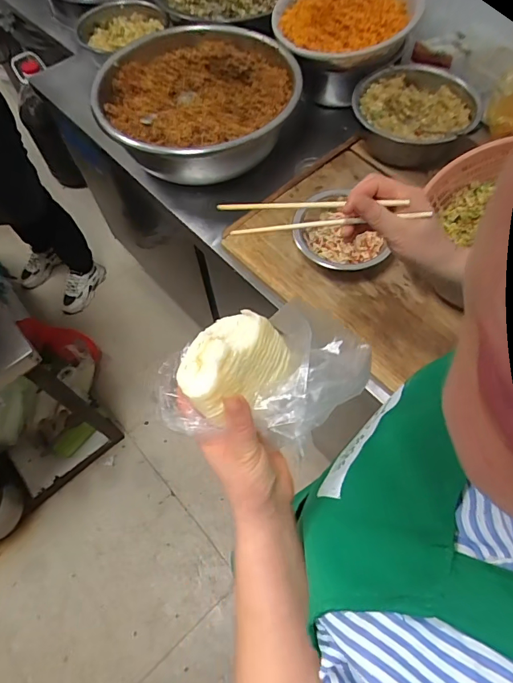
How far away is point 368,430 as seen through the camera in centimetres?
35.7

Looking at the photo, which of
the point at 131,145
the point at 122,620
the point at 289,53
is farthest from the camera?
the point at 122,620

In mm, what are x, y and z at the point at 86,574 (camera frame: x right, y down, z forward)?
(-508, 697, 1275)

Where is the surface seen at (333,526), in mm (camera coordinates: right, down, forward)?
(52, 125, 289)

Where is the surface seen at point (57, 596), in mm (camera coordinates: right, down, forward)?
(-579, 744, 1245)

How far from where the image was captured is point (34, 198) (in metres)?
1.395

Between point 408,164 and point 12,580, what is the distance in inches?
60.16

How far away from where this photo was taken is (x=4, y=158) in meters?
1.219

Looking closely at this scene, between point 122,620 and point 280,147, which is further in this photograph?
point 122,620

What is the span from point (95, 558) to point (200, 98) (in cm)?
131.4

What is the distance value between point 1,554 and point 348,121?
1.591 meters

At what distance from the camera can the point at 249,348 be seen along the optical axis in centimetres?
31.3

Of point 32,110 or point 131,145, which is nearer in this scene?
point 131,145

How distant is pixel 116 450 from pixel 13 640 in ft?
1.880

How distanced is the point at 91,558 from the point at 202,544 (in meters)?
0.337

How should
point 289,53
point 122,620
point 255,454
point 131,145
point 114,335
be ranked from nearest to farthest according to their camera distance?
point 255,454
point 131,145
point 289,53
point 122,620
point 114,335

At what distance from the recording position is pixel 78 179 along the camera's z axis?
2060 mm

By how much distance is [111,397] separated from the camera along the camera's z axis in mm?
1556

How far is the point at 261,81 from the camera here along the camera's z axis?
976mm

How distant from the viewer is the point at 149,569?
1.289 meters

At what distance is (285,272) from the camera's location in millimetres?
801

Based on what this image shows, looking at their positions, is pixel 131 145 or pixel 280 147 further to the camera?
pixel 280 147

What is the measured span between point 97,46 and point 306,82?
595 millimetres
